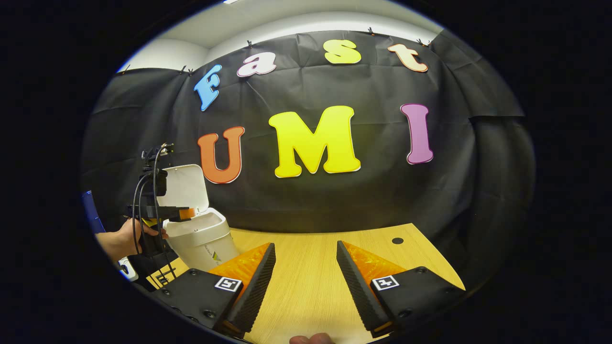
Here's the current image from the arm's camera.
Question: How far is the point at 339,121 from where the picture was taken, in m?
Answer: About 0.590 metres

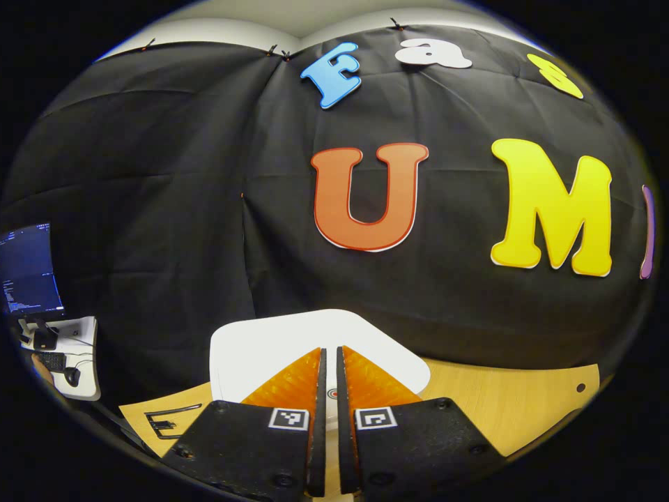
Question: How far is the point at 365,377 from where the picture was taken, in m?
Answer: About 0.101 metres

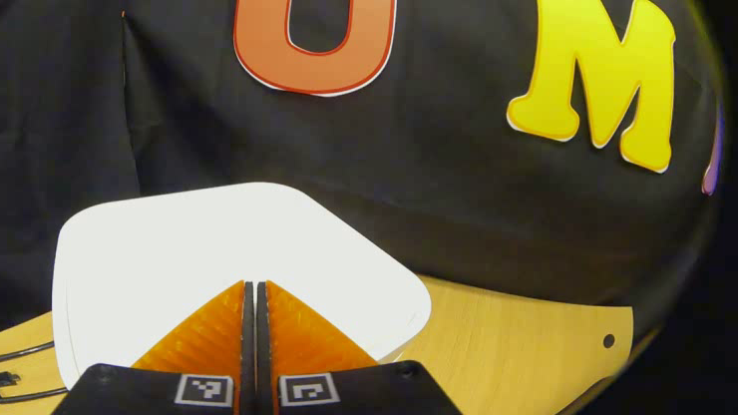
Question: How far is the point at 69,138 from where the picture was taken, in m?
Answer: About 0.421 metres

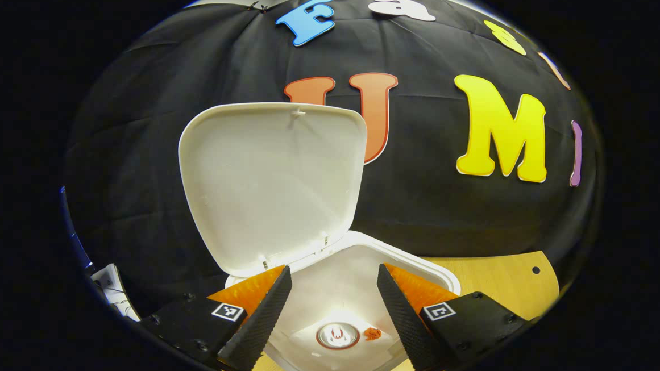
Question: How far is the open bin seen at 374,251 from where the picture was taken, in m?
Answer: About 0.222 metres

